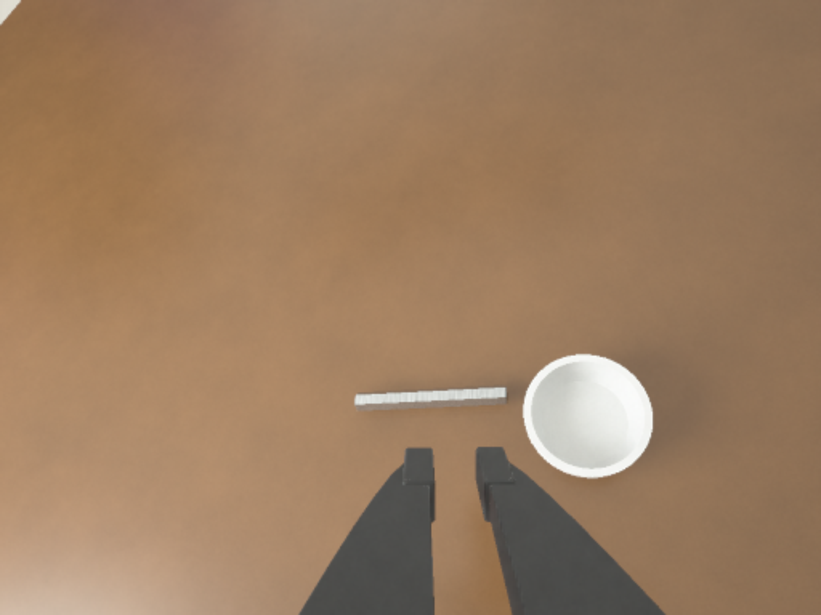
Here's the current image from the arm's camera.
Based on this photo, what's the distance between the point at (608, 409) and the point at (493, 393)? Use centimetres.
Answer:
Approx. 5 centimeters.
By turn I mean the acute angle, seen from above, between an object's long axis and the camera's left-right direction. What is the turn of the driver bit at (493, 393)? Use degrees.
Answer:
Approx. 1°.
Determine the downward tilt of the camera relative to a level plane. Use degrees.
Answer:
Approx. 62°.
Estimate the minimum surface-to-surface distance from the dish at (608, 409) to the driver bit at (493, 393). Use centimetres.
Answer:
Approx. 1 centimeter.
